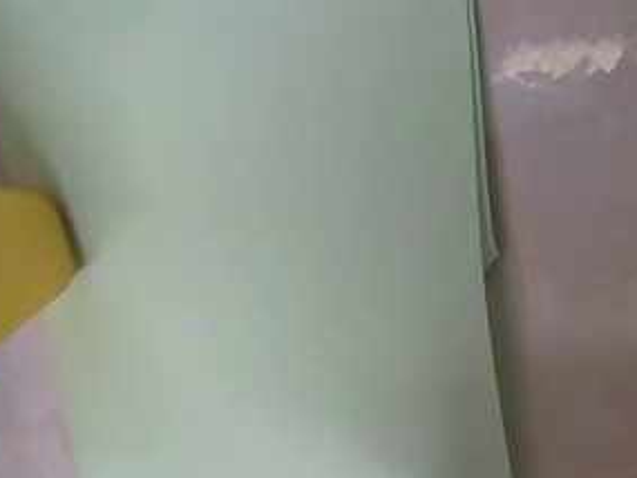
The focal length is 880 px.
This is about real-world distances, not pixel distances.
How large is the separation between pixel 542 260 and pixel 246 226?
0.142 ft

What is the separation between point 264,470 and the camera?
12.6 cm

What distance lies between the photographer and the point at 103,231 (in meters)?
0.14

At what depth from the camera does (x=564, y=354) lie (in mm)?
86

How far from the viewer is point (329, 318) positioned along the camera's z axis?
10.9 centimetres

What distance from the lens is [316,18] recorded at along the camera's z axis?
98mm

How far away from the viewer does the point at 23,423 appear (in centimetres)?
17.6

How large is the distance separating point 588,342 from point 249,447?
0.06 meters

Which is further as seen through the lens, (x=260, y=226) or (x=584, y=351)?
(x=260, y=226)

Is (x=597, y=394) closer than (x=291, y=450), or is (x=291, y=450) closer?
(x=597, y=394)

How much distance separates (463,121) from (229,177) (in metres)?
0.04

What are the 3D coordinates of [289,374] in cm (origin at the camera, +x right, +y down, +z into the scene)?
(-0.4, 1.8, 11.7)

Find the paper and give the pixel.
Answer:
[222,48]

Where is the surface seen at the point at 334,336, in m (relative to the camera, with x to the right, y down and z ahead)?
(0.002, 0.012, 0.109)

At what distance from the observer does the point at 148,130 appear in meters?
0.12

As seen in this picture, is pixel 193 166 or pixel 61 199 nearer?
pixel 193 166

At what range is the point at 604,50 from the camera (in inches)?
2.95

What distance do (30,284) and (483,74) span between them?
0.08 meters
